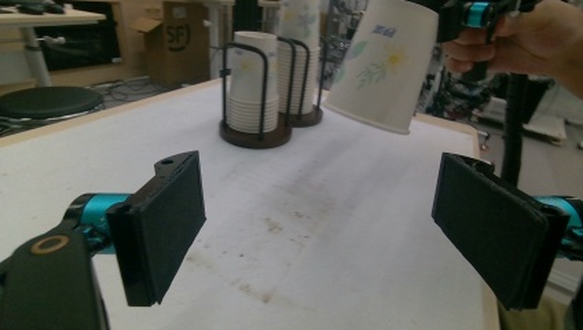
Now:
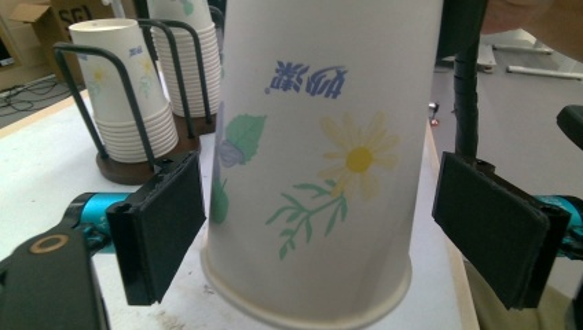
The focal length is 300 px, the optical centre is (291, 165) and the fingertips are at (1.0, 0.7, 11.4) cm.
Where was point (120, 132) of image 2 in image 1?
[246, 108]
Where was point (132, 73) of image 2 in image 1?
[266, 69]
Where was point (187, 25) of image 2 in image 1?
[305, 45]
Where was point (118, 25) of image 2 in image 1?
[265, 37]
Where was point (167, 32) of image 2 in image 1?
[292, 47]
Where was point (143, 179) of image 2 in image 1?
[254, 144]
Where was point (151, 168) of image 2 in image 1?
[260, 138]
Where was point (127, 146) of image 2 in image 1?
[247, 119]
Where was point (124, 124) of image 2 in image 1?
[251, 102]
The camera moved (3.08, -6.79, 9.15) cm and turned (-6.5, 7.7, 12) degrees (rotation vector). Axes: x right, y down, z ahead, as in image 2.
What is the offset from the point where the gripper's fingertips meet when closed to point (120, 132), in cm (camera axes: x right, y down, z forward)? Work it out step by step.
Match in image 1: (246, 108)
Lens distortion: small
With the camera's turn undone = (246, 108) rotated by (6.5, -7.7, -12) degrees = (187, 85)
Disparity in x = 187 - 120 = 67 px
Pixels from centre = 187 - 291 = -104 px
Depth = (focal length * move right - pixels from centre * move ahead) / disparity = (300 * 3.08 - (-104) * 9.15) / 67 = (924 - (-951.6)) / 67 = 1875.6 / 67 = 28.0 cm
Right of the camera ~ -16.1 cm
Down from the camera ~ -3.1 cm
Offset = (right, down, depth) - fingertips = (-16.1, -3.1, 28.0) - (1.0, 0.7, 11.4) = (-17.1, -3.8, 16.6) cm
If I closed now, would that point be between the fingertips? no
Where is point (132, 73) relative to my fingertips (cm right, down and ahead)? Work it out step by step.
Match in image 1: (266, 69)
Lens distortion: small
With the camera's turn undone = (266, 69) rotated by (6.5, -7.7, -12) degrees = (198, 39)
Disparity in x = 198 - 132 = 66 px
Pixels from centre = 198 - 291 = -93 px
Depth = (focal length * move right - pixels from centre * move ahead) / disparity = (300 * 3.08 - (-93) * 9.15) / 66 = (924 - (-850.95)) / 66 = 1774.95 / 66 = 26.9 cm
Right of the camera ~ -14.4 cm
Down from the camera ~ -8.3 cm
Offset = (right, down, depth) - fingertips = (-14.4, -8.3, 26.9) - (1.0, 0.7, 11.4) = (-15.4, -9.0, 15.5) cm
If I closed now, would that point be between the fingertips? no
